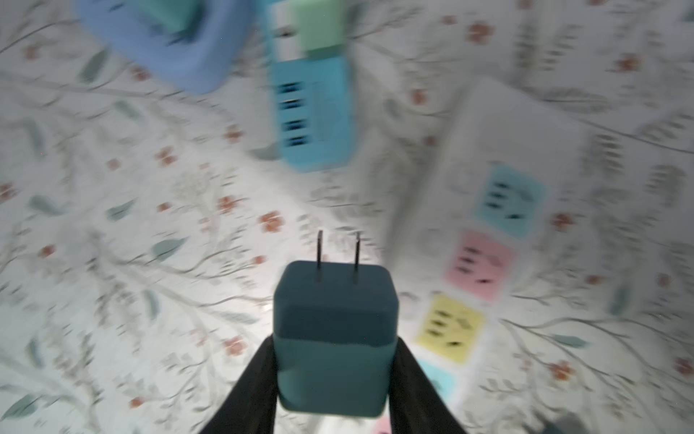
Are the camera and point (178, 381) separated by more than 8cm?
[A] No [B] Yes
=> [B] Yes
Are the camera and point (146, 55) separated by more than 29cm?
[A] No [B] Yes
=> [A] No
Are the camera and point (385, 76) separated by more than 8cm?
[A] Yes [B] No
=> [A] Yes
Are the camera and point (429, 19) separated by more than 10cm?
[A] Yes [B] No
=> [A] Yes
